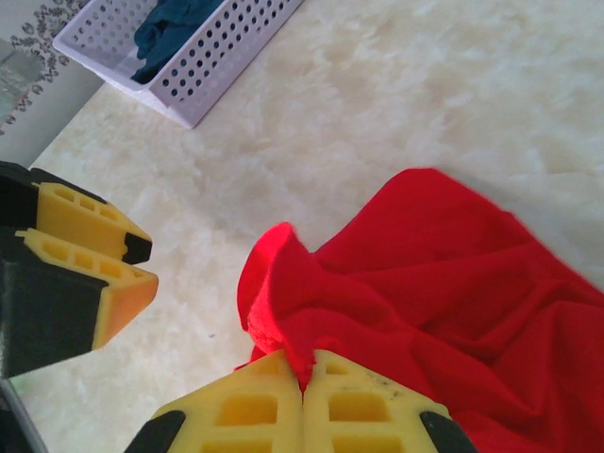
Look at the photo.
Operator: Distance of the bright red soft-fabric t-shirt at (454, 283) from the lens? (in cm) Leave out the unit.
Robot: 22.3
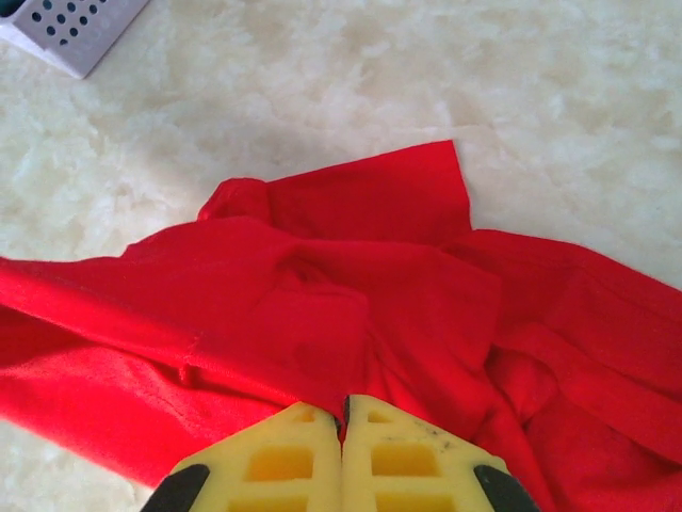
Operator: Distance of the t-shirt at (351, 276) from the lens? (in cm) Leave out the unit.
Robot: 24.8
